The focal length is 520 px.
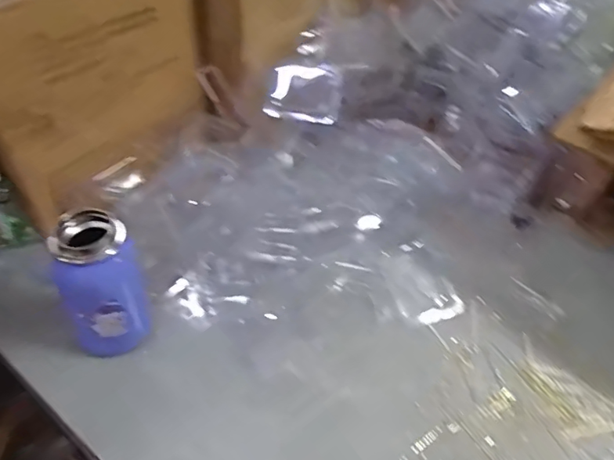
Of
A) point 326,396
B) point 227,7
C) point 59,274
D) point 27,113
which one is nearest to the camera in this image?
point 59,274

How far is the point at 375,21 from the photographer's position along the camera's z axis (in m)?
0.746

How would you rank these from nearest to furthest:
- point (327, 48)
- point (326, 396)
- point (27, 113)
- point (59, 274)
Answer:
point (59, 274) < point (326, 396) < point (27, 113) < point (327, 48)

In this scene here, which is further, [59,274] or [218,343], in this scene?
[218,343]

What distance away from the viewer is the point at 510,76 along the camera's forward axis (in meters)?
0.745

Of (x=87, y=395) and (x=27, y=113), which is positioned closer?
(x=87, y=395)

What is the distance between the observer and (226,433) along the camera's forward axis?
47.5 cm

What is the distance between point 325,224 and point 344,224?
0.024 metres

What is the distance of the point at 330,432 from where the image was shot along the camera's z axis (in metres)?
0.472

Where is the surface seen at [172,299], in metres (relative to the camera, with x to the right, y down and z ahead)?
(-0.148, 0.076, 0.573)

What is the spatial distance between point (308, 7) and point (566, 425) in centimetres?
63.6

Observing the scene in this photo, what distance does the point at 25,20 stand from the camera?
481 mm

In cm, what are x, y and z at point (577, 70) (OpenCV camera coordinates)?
(37.9, -22.3, 72.7)

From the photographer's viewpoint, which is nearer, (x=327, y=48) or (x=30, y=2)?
(x=30, y=2)

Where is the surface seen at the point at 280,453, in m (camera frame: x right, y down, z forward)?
(-0.023, 0.198, 0.459)

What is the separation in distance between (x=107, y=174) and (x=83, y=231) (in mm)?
210

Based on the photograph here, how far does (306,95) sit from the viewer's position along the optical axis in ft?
2.354

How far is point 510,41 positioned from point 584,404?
0.494 metres

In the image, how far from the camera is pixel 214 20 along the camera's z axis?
0.676 meters

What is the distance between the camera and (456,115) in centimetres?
75.7

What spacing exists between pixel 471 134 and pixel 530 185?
10.9 centimetres

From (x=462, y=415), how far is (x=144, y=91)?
0.519 m

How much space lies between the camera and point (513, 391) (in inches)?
20.00
